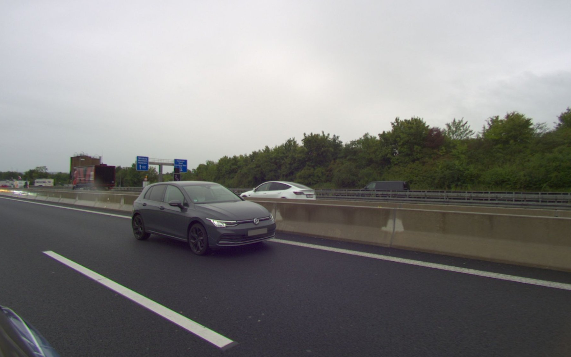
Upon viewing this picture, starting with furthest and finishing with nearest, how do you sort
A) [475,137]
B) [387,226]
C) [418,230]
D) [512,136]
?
1. [475,137]
2. [512,136]
3. [387,226]
4. [418,230]

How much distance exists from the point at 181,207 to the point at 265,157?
70.9 m

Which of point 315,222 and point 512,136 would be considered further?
point 512,136

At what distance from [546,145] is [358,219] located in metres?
43.2

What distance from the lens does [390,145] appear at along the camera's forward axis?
184 feet

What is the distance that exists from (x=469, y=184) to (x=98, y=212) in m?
41.9

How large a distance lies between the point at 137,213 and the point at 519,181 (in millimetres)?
42248

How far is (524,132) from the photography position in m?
41.6

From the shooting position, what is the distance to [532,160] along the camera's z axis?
123 ft

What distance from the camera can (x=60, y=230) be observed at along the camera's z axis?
392 inches

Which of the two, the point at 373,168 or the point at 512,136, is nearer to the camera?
the point at 512,136

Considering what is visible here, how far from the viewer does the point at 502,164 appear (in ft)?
132

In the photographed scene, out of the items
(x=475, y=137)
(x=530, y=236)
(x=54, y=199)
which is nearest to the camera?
(x=530, y=236)

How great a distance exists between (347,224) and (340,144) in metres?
57.4

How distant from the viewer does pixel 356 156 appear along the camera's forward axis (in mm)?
63400

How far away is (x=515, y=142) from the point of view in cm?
4173

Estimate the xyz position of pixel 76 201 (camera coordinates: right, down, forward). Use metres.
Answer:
(-13.61, 1.43, 20.60)

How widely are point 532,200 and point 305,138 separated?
167 feet

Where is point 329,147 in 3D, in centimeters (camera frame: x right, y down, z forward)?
(900, -608, 6440)

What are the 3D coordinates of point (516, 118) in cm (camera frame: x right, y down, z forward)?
(3180, -799, 4403)

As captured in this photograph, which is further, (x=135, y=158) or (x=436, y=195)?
(x=135, y=158)

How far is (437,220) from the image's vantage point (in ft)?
20.8

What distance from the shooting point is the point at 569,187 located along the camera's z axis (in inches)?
1340
